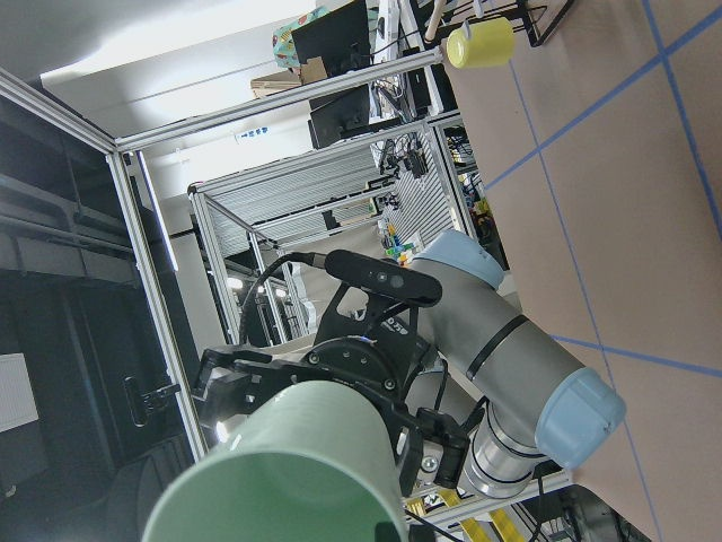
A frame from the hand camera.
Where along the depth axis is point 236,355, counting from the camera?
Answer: Looks like 1.1 feet.
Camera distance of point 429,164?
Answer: Estimated at 7.0 feet.
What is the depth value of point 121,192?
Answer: About 4.7 feet from the camera.
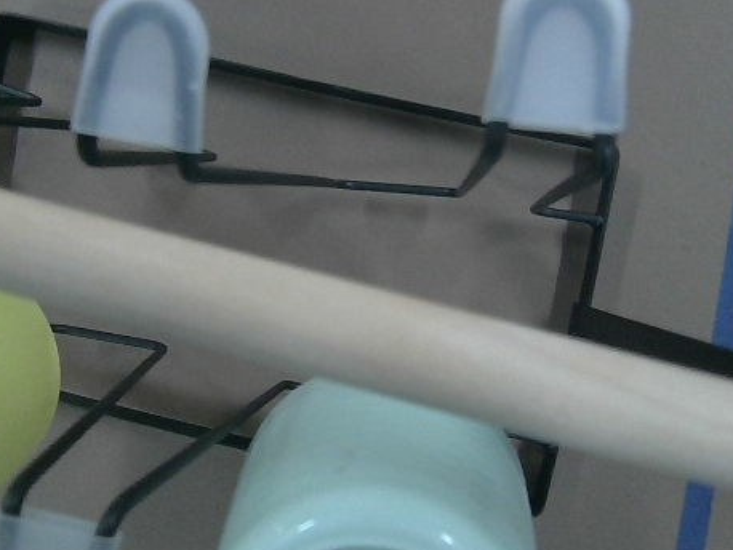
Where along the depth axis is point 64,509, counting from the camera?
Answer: Looks like 0.9 feet.
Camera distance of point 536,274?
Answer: Estimated at 0.9 feet.
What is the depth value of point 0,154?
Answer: About 0.9 feet from the camera.
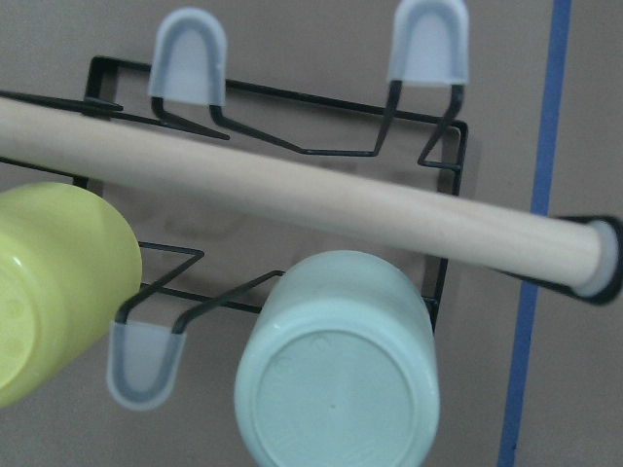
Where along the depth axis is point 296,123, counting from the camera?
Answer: Looks like 0.9 feet.
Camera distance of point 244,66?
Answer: Estimated at 0.9 feet.
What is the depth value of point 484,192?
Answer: About 0.9 feet from the camera.
